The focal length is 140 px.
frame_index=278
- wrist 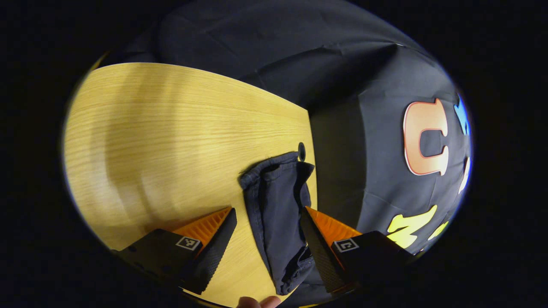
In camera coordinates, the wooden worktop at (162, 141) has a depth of 8.8 centimetres.
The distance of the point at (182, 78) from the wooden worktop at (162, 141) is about 7.8 centimetres.
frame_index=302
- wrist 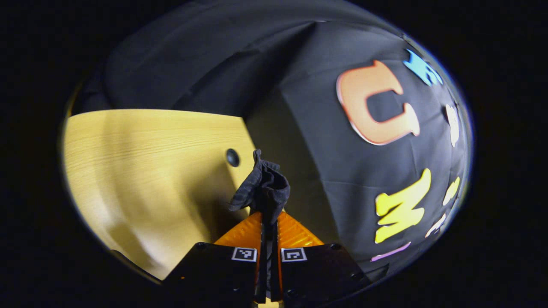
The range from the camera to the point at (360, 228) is 36.1 centimetres.
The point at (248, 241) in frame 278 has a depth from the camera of 16.6 centimetres.
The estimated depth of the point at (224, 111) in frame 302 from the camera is 48.1 centimetres.
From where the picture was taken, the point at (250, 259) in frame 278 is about 16.2 centimetres away.
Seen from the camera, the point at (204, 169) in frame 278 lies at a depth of 12.5 centimetres.
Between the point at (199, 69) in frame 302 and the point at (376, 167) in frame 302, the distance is 68.2 centimetres.
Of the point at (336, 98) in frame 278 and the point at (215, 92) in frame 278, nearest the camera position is the point at (215, 92) in frame 278.
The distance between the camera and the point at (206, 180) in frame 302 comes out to 24.9 centimetres.
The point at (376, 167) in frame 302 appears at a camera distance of 32.9 centimetres.
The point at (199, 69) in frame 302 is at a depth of 32.7 centimetres.
